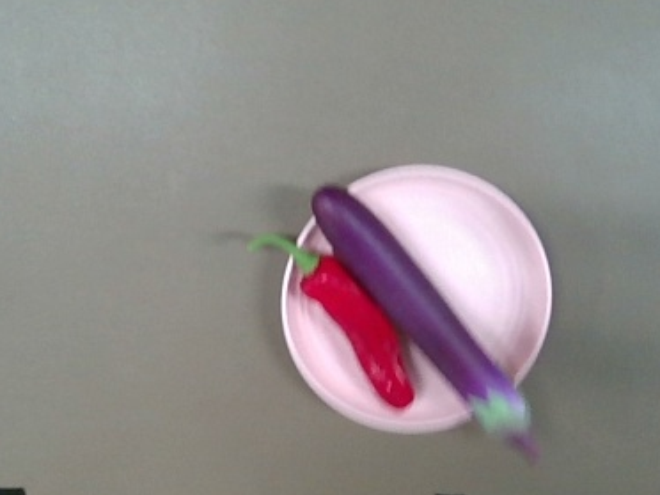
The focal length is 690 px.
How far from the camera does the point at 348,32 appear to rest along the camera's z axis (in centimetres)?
50.4

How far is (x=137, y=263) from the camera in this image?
52.6cm

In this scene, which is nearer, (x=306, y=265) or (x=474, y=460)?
(x=306, y=265)

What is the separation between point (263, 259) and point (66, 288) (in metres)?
0.158

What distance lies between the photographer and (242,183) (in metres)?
0.519

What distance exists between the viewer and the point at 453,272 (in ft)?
1.754

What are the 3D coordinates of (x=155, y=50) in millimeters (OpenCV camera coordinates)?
(-128, -144, 499)

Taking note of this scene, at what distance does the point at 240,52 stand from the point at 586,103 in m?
0.255

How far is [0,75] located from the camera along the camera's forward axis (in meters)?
0.496

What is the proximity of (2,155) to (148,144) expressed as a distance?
0.112 m

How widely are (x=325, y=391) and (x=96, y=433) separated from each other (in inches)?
7.65

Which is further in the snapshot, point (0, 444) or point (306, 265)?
point (0, 444)

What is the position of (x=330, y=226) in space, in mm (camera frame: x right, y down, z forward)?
(0, -14, 477)

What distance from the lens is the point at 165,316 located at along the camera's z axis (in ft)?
1.753

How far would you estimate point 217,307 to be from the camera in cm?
53.5

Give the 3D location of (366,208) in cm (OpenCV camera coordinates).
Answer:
(2.4, -2.7, 48.4)

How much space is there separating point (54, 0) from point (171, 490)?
395 millimetres

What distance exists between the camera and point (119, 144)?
0.509 metres

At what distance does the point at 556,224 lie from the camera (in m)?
0.536

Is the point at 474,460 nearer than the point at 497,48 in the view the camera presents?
No

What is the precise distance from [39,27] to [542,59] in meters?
0.366
